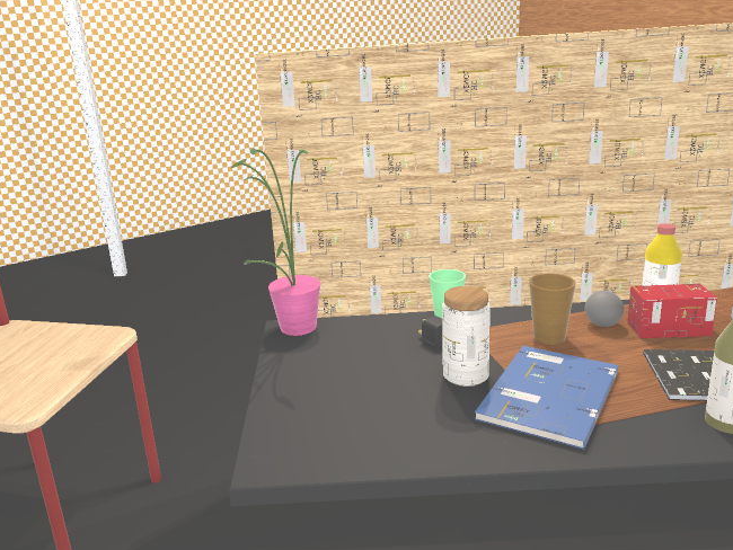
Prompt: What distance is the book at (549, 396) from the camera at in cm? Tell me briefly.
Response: About 102 cm from the camera.

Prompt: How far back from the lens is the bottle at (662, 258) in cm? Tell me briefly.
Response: Looks like 126 cm.

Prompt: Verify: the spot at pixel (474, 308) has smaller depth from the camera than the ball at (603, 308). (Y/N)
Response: Y.

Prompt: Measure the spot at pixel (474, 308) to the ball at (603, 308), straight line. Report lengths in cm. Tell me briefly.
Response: Around 32 cm, point to point.

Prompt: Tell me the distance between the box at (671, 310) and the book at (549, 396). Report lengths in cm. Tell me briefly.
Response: Best guess: 32 cm.

